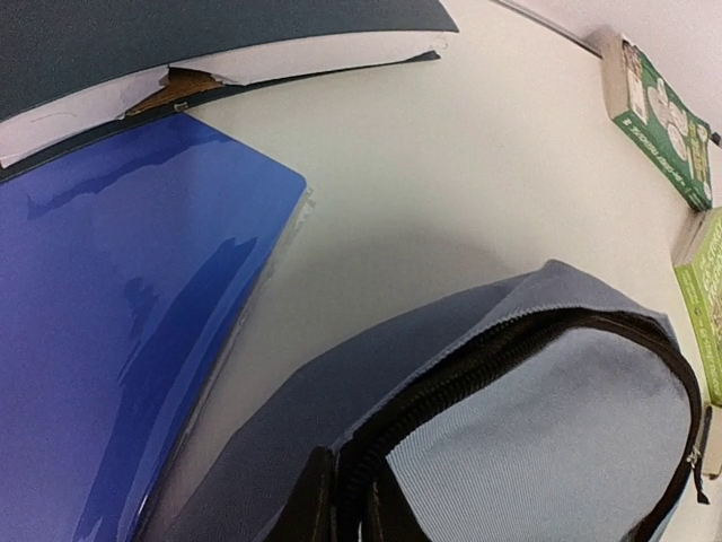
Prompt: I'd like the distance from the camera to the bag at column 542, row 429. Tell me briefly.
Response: 158 millimeters or so.

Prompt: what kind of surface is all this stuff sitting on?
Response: it's all on a plain, smooth, pale surface.

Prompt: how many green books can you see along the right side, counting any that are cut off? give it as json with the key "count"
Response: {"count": 2}

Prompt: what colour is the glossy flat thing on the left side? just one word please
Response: blue

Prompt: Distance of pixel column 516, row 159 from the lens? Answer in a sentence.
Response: I'd estimate 234 millimeters.

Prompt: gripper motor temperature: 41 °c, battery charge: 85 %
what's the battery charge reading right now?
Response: the battery charge is at 85 %.

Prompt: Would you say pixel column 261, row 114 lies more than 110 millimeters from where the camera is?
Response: yes

